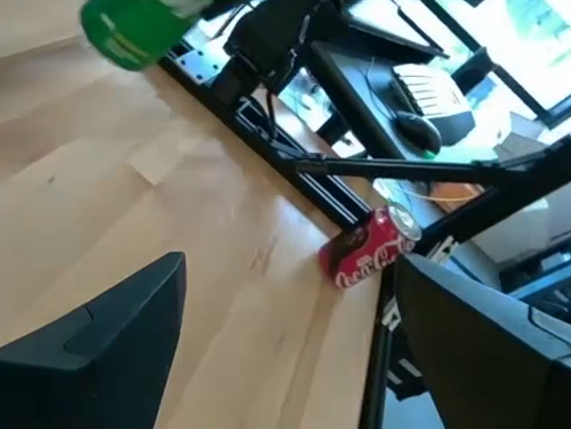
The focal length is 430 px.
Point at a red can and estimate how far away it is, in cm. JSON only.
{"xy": [368, 247], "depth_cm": 50.9}
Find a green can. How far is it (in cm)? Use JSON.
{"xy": [141, 11], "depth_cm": 28.7}
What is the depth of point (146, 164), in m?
0.486
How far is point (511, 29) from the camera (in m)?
2.985
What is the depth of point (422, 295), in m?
0.091
